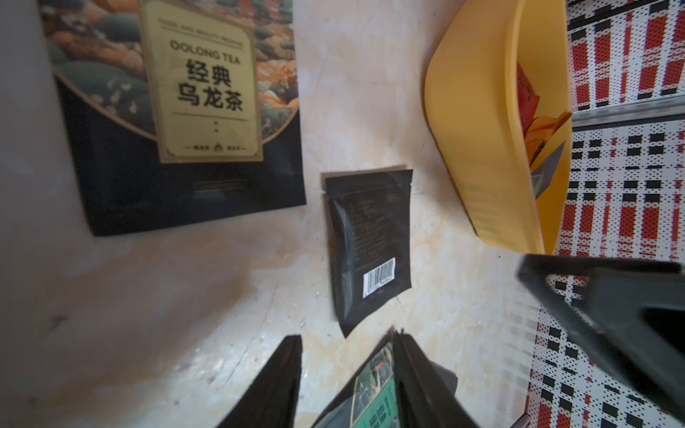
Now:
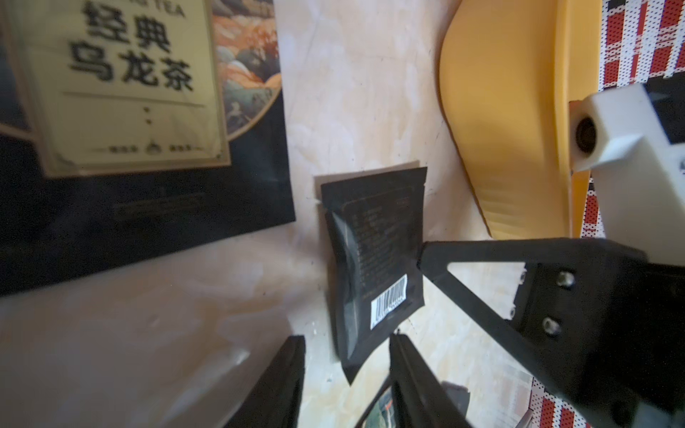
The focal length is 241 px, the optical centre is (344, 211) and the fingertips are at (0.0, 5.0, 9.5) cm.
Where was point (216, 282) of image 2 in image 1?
[250, 243]
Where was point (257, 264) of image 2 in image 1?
[278, 234]
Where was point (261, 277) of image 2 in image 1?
[280, 244]
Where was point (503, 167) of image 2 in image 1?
[478, 171]
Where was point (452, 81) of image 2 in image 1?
[434, 100]
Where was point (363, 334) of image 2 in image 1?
[357, 301]
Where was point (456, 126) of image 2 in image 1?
[440, 138]
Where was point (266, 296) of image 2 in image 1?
[283, 258]
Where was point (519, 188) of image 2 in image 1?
[493, 190]
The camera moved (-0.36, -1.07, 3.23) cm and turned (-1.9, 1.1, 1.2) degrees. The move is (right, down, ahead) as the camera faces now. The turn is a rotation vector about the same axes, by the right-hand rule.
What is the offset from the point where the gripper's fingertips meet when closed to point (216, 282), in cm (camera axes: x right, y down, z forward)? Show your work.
Match in image 1: (250, 243)
Lens distortion: small
Corrected for the turn = (250, 243) rotated by (1.9, -1.1, -1.2) degrees = (246, 237)
Parallax in y = 237 - 282 = -45 px
Pixels from centre = 237 - 211 = 26 px
Depth = (focal length * move down - pixels from centre * move ahead) / parallax = (241 * (-1.07) - 26 * 3.23) / (-45) = (-257.87 - 83.98) / (-45) = -341.85 / (-45) = 7.6 cm
Right of the camera ~ -4.1 cm
Down from the camera ~ 2.1 cm
Offset = (right, down, depth) - fingertips = (-4.1, 2.1, 7.6) - (0.0, 5.0, 9.5) = (-4.1, -2.9, -1.9) cm
Between the fingers? no
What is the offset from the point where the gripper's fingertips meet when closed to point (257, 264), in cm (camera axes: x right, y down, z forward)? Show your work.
Match in image 1: (278, 234)
Lens distortion: small
Corrected for the turn = (278, 234) rotated by (1.9, -1.1, -1.2) degrees = (274, 227)
Parallax in y = 227 - 264 = -37 px
Pixels from centre = 227 - 211 = 16 px
Depth = (focal length * move down - pixels from centre * move ahead) / parallax = (241 * (-1.07) - 16 * 3.23) / (-37) = (-257.87 - 51.68) / (-37) = -309.55 / (-37) = 8.4 cm
Right of the camera ~ -3.1 cm
Down from the camera ~ 1.7 cm
Offset = (right, down, depth) - fingertips = (-3.1, 1.7, 8.4) - (0.0, 5.0, 9.5) = (-3.1, -3.3, -1.1) cm
Between the fingers? no
